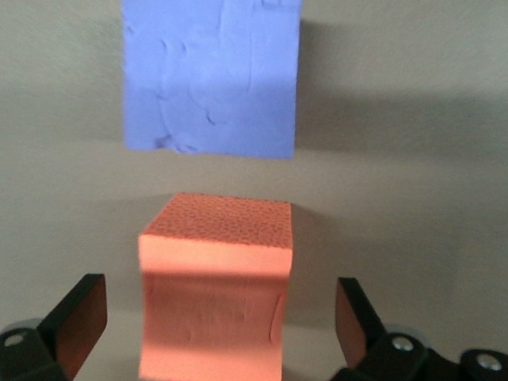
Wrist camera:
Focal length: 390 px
Query: What's the range from the camera to the orange block at 215,299?
A: 25.8 centimeters
B: 15.0 centimeters
Result: B
Query: Report fingertip-to-purple-blue cube at 211,68 range.
A: 9.6 centimeters
B: 6.0 centimeters
Result: A
